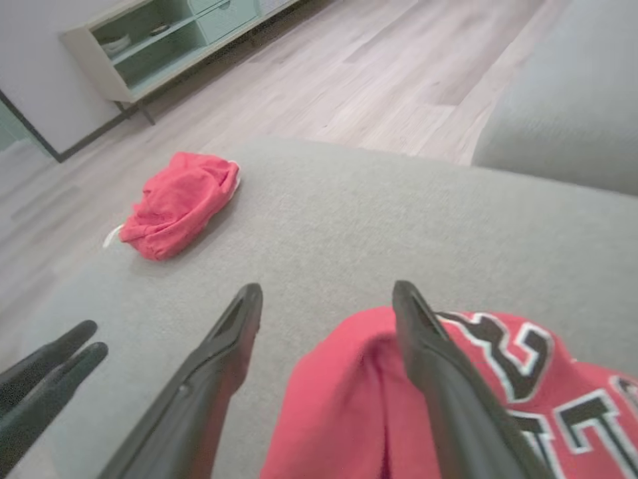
Input: Now find how far the surface at (x=29, y=201) is from the surface at (x=175, y=404).
Output: 2212 millimeters
Input: Depth estimate for the surface at (x=595, y=461), please.
Output: 127 millimeters
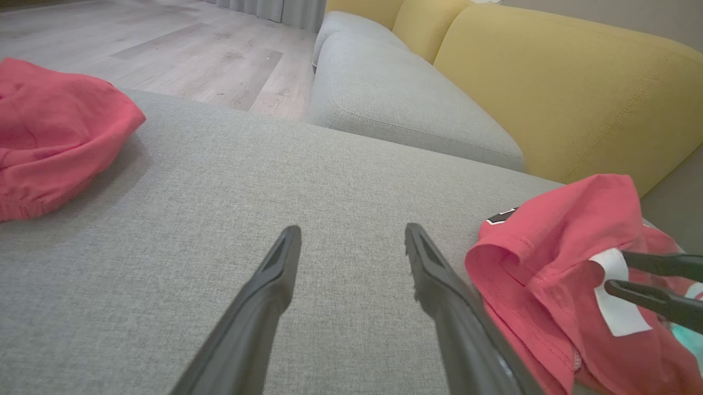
Input: Now find how far the yellow backrest at (x=549, y=93) is from the wooden floor at (x=165, y=49).
Output: 1898 millimeters
Input: Depth estimate for the surface at (x=256, y=164), please.
Output: 269 millimeters
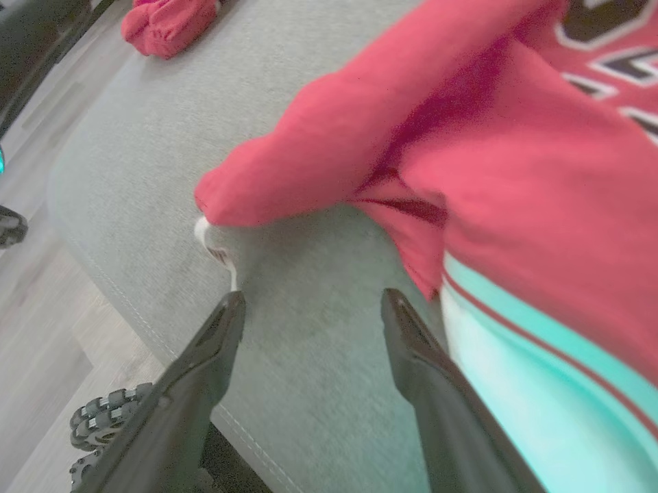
Input: Now find how far the crumpled red cloth at (x=170, y=24) is from the surface at (x=38, y=376).
Output: 983 millimeters
Input: Depth estimate for the surface at (x=147, y=241), please.
Output: 264 millimeters
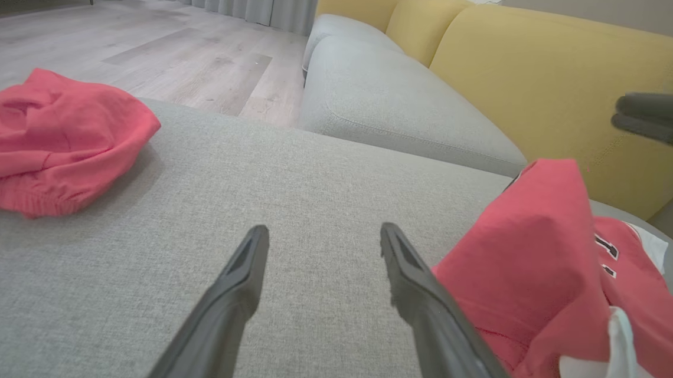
Input: Now find how far the yellow sofa at (x=535, y=60) is from the jersey at (x=535, y=248).
Output: 957 millimeters
Input: Depth estimate for the yellow sofa at (x=535, y=60), please.
Output: 883 millimeters
